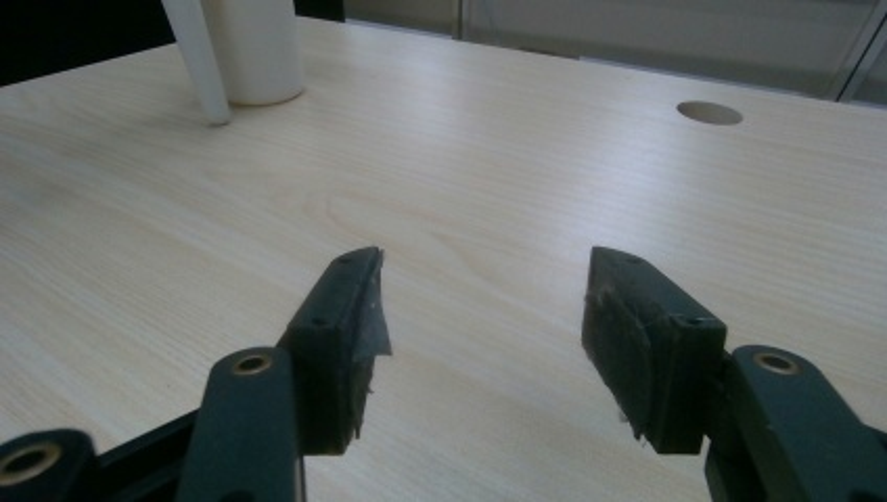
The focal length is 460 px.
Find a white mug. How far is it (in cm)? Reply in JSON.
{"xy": [235, 34], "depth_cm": 32.7}
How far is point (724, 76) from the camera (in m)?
1.480
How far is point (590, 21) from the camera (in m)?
1.566
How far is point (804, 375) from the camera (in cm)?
6.2
